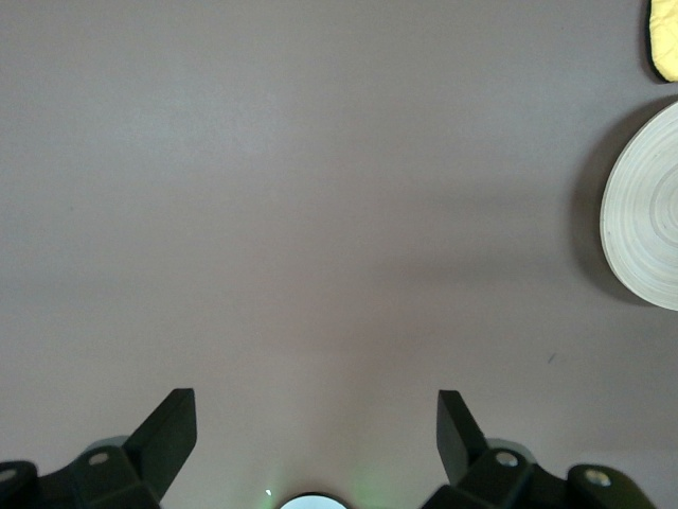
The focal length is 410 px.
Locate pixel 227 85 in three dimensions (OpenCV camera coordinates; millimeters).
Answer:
(-154, -232, 546)

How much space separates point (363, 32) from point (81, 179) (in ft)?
1.44

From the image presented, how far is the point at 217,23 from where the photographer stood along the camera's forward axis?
0.53 metres

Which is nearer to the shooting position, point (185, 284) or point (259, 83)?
point (259, 83)

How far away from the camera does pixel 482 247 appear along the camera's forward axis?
23.65 inches

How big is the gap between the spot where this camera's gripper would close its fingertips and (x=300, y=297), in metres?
0.46

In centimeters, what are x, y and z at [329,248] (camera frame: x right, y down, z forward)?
(-1.8, -1.5, 60.0)

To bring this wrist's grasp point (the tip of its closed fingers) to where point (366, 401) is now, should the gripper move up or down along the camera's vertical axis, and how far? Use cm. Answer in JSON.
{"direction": "down", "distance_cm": 16.7}

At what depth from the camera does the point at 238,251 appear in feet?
1.97

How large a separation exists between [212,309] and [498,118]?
49.4cm

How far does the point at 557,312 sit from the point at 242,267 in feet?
1.59

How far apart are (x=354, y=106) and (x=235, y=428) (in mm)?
535

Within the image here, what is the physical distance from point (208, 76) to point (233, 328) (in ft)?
1.18

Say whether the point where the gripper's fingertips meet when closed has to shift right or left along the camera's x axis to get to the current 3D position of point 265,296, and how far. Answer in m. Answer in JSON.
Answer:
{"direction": "left", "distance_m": 0.105}

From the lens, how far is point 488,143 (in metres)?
0.56

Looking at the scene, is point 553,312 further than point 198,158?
Yes

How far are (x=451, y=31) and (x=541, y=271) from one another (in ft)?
1.18

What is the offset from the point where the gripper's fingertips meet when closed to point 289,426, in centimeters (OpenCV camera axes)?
(-7.6, 21.3, 50.8)

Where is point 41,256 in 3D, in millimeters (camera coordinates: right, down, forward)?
(-445, -4, 603)

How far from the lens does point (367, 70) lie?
0.54 meters

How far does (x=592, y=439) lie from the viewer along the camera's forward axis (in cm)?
68.0

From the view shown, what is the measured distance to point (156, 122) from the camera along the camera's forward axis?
0.56 meters

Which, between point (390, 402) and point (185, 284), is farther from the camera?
point (390, 402)

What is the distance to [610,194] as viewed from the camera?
22.01 inches

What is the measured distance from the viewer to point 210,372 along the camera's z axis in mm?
648
